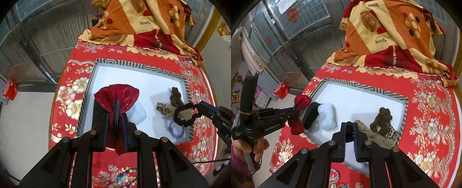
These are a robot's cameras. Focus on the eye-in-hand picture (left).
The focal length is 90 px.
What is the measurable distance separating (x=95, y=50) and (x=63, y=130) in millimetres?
311

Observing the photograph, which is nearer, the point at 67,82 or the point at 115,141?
the point at 115,141

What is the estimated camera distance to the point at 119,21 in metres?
0.31

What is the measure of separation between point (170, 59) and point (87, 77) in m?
0.37

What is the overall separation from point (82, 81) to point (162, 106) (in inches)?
9.90

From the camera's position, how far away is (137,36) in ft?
1.08

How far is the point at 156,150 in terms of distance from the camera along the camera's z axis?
0.208 feet

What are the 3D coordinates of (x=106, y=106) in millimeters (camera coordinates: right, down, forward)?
(-11, 16, 124)

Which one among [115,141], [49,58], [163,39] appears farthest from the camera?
[49,58]

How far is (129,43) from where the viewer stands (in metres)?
0.33

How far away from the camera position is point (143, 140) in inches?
2.61

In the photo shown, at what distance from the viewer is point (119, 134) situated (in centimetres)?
11.1

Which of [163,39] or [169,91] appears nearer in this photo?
[169,91]

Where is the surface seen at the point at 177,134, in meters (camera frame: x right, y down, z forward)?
(0.196, 0.123, 0.204)

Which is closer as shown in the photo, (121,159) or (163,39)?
(121,159)

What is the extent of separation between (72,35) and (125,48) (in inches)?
20.52

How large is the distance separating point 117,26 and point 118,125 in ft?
1.36

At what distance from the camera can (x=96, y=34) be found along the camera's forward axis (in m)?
0.34

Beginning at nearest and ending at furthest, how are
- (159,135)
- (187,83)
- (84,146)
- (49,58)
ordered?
(84,146)
(159,135)
(187,83)
(49,58)

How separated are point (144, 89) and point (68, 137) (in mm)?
242

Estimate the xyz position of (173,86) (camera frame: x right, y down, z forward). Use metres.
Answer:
(0.218, -0.030, 0.271)

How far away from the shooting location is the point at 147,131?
8.30 inches

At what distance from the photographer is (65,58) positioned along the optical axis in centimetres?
77.2
